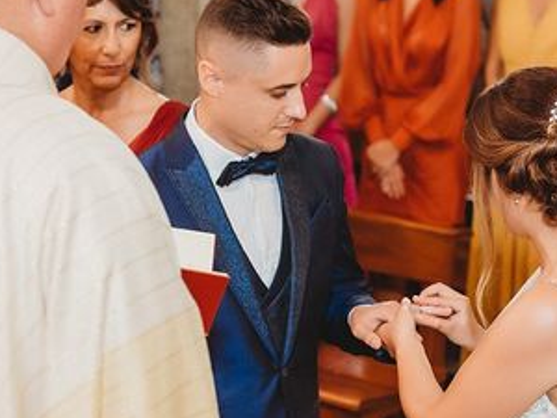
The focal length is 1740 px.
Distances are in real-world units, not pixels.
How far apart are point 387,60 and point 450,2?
12.0 inches

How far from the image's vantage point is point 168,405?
2.21 metres

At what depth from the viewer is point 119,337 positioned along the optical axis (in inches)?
84.4

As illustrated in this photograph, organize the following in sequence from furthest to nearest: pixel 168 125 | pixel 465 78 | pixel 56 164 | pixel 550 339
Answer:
pixel 465 78 > pixel 168 125 > pixel 550 339 > pixel 56 164

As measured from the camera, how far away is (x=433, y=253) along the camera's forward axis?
219 inches

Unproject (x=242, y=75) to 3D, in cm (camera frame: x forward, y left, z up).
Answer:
(321, 7, 25)

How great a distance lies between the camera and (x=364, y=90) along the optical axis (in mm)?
6163

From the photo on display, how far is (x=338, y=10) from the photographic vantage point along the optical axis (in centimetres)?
627

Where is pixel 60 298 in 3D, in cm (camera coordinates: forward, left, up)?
(214, 27, -11)

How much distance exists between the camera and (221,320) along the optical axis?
315 centimetres

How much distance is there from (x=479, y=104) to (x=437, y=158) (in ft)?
10.1

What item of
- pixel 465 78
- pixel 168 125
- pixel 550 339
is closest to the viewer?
pixel 550 339

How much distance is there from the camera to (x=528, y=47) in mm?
5983

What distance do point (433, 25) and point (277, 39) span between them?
2850 mm

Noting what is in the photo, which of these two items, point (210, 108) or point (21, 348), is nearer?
point (21, 348)

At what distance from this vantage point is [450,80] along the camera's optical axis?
601 cm

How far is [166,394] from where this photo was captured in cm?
221

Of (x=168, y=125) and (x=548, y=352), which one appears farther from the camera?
(x=168, y=125)

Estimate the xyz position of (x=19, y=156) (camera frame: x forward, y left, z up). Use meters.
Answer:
(2.12, 0.31, 0.06)

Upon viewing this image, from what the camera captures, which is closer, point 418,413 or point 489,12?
point 418,413

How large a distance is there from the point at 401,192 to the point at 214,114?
296 cm

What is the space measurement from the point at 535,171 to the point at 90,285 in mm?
1067

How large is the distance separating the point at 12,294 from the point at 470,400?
1.07m
